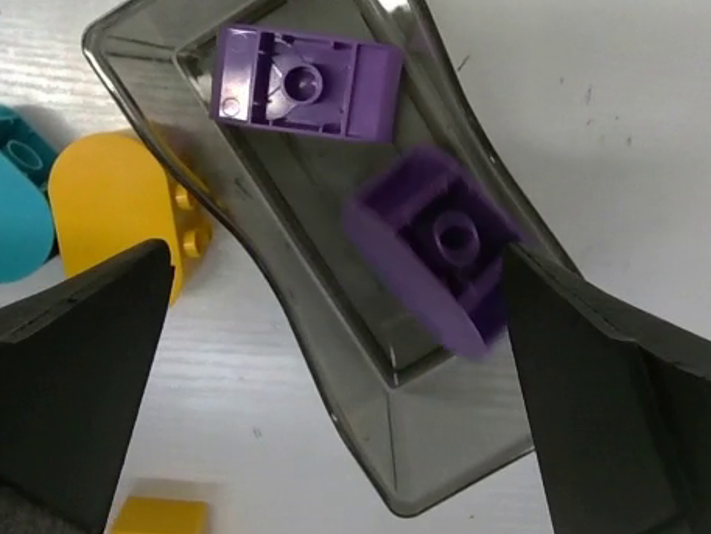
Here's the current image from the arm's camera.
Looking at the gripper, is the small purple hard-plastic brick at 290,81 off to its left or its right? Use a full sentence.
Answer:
Horizontally, the small purple hard-plastic brick at 290,81 is offset from the gripper to the left.
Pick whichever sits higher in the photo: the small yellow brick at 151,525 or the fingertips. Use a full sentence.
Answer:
The fingertips are higher in the photo.
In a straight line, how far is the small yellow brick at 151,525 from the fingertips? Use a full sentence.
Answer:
The distance separating the small yellow brick at 151,525 from the fingertips is 153 mm.
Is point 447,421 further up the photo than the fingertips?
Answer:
No.
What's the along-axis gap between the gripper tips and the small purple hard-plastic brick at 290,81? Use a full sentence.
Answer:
The axial distance from the jaws to the small purple hard-plastic brick at 290,81 is 68 mm.
